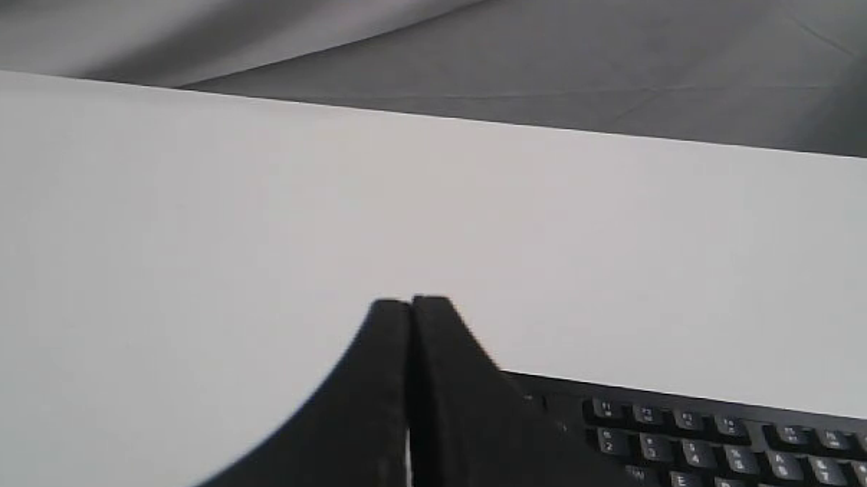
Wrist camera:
Tell me the along-axis distance from the gripper's tips to the keyboard at pixel (782, 473).
A. 0.67 m
B. 0.14 m
C. 0.31 m
Answer: B
Tell me the horizontal and vertical moves to align the end effector with the keyboard at pixel (782, 473).
A. right: 0.16 m, then down: 0.15 m
B. left: 0.16 m, then down: 0.15 m
C. left: 0.16 m, then up: 0.15 m
D. right: 0.16 m, then up: 0.15 m
Answer: A
